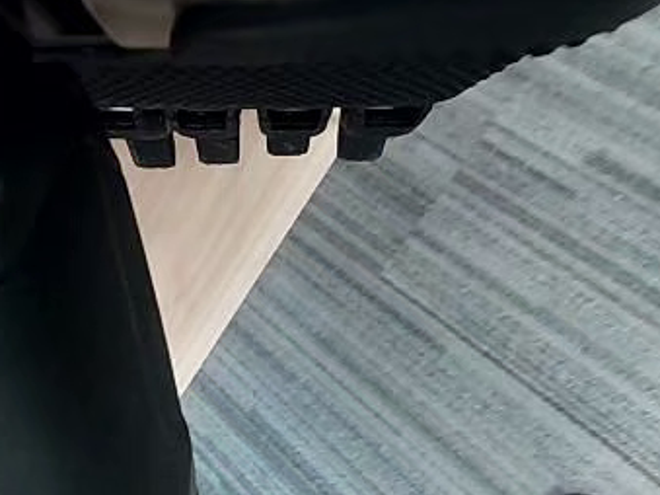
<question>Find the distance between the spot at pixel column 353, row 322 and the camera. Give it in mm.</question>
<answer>approx. 644 millimeters</answer>
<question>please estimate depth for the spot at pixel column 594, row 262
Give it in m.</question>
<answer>approx. 0.560 meters</answer>
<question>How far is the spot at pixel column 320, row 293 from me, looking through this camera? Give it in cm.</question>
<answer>approx. 66.4 centimeters</answer>
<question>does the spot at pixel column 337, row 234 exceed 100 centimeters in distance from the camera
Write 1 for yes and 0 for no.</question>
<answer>0</answer>
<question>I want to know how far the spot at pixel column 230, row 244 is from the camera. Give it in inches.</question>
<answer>approx. 25.5 inches</answer>
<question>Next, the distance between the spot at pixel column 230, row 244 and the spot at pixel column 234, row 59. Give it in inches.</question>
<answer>approx. 23.2 inches</answer>
